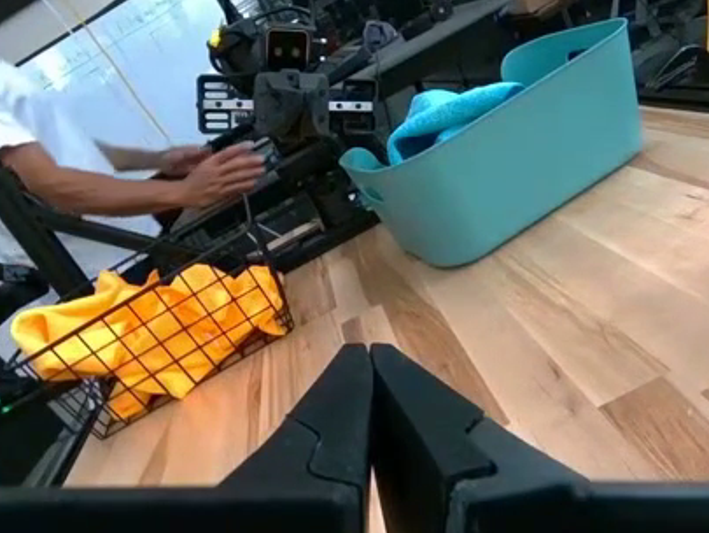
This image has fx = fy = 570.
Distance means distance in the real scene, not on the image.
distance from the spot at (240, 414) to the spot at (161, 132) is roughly 3512 millimetres
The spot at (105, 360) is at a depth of 555 millimetres.
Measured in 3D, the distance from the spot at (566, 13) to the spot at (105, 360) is 2467 millimetres.
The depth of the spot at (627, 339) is 358 millimetres.
